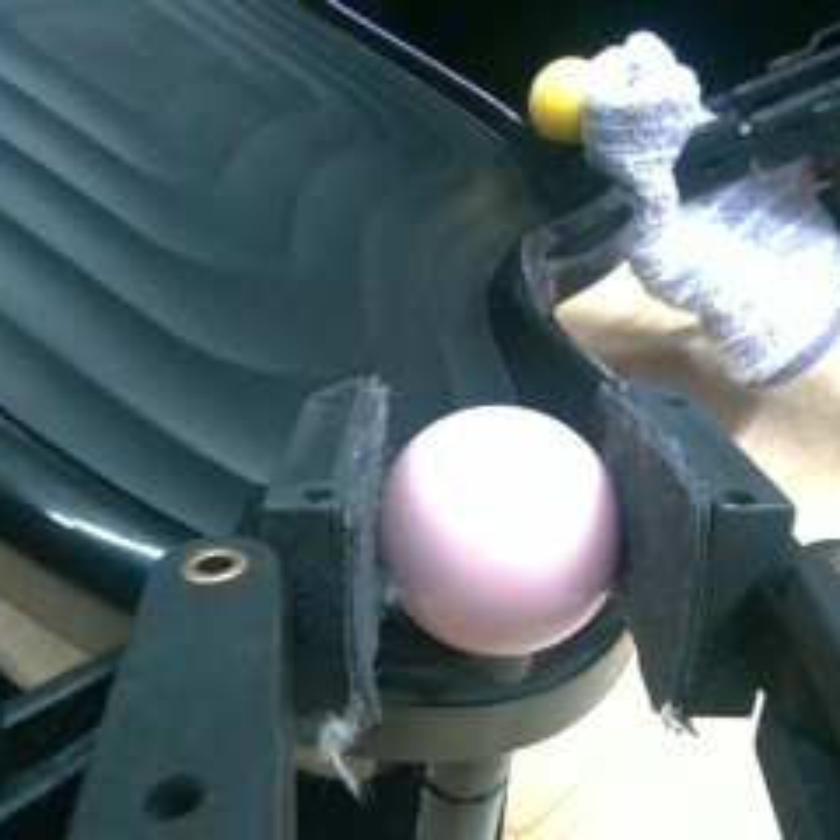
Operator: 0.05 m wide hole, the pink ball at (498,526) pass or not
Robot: yes
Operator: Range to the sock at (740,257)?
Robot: approximately 0.290 m
